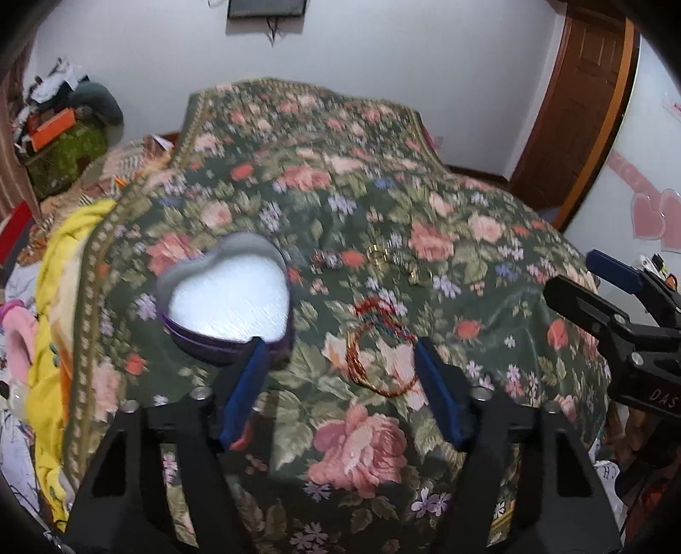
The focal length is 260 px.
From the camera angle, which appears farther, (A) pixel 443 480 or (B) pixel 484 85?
(B) pixel 484 85

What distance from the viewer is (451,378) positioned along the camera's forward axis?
8.4 cm

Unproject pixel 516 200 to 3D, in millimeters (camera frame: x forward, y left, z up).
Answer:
(341, -281, 119)

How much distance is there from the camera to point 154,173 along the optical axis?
0.297 metres

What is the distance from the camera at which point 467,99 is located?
4.586 ft

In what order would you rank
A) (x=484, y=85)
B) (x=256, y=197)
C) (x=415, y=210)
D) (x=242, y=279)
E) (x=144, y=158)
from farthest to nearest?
1. (x=484, y=85)
2. (x=144, y=158)
3. (x=415, y=210)
4. (x=256, y=197)
5. (x=242, y=279)

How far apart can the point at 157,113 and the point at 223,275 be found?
1.638 meters

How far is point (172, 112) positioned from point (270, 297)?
64.42 inches

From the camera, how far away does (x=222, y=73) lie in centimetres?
101.2

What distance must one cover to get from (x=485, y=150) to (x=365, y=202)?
212.8 cm

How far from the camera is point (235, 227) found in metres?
0.246

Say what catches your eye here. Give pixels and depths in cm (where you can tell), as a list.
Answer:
- wooden door [570,107]
- floral bedspread [362,447]: 13.1 cm
- purple heart-shaped tin [225,298]: 16.2 cm
- yellow blanket [55,298]

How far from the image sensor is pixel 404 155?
679mm

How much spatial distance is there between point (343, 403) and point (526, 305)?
17.4cm

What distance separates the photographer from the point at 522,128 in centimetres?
161.0

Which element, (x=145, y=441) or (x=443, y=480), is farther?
(x=443, y=480)

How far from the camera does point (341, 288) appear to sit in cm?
21.9

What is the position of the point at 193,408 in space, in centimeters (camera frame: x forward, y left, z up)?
(6.5, 4.7, -4.2)
